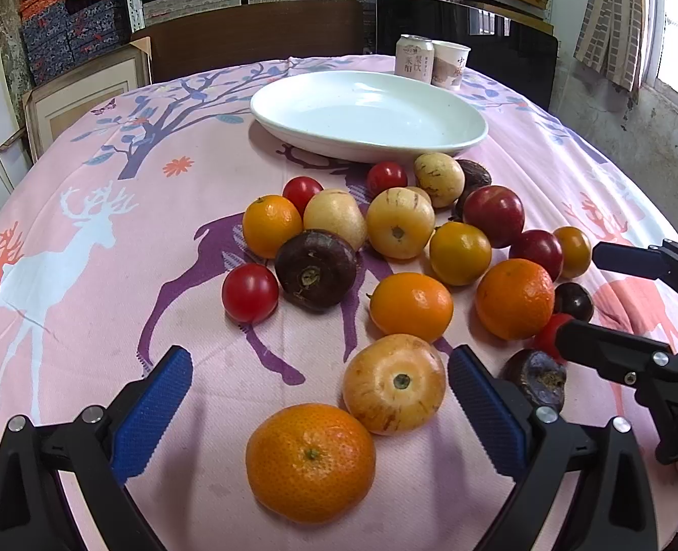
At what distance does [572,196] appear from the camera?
25.4cm

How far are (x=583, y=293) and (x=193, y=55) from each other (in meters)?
1.283

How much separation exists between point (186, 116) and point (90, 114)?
0.317 m

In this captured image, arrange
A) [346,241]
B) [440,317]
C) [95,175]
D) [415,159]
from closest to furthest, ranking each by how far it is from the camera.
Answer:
[440,317] < [346,241] < [415,159] < [95,175]

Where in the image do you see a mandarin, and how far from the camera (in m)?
[310,462], 0.086 m

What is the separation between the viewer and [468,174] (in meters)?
0.231

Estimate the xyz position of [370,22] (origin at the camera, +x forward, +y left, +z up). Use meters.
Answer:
(0.916, -0.143, 0.981)

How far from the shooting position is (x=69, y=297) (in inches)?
6.16

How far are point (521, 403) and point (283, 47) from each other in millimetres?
1262

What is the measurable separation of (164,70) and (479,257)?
1259mm

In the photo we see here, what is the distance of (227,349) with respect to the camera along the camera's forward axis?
0.151 m

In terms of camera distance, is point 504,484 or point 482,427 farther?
point 504,484

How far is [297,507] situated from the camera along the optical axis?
79 mm

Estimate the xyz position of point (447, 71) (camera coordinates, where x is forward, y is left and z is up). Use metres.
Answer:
(0.428, -0.194, 0.346)

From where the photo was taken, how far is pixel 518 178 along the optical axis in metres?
0.269

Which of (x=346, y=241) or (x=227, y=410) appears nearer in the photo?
(x=227, y=410)

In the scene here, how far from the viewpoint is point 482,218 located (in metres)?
0.172

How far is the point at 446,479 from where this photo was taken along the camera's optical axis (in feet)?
0.365
